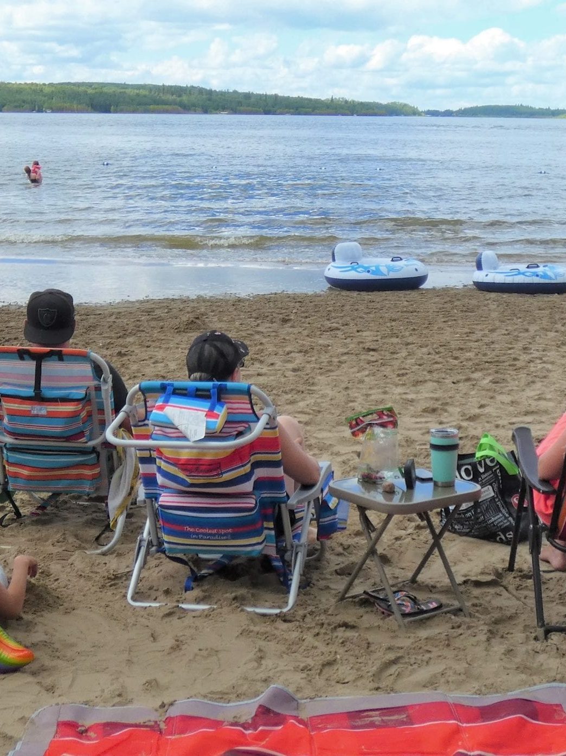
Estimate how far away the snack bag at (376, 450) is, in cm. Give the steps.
Opposite edges: (374, 409), (374, 483)
Real size ≈ 29.5 cm
Size in pixels = 483 - 409 = 74 px
Focal length ≈ 870 px
Depth = focal length × real size / size in pixels = 870 × 29.5 / 74 = 346.8 cm
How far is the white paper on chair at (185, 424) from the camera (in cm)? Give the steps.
Opposite edges: (165, 414), (205, 414)
Real size ≈ 14.2 cm
Size in pixels = 205 - 165 = 40 px
Depth = focal length × real size / size in pixels = 870 × 14.2 / 40 = 308.9 cm
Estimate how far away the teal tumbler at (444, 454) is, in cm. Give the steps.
Opposite edges: (444, 428), (444, 487)
Real size ≈ 22.4 cm
Size in pixels = 487 - 428 = 59 px
Depth = focal length × real size / size in pixels = 870 × 22.4 / 59 = 330.3 cm
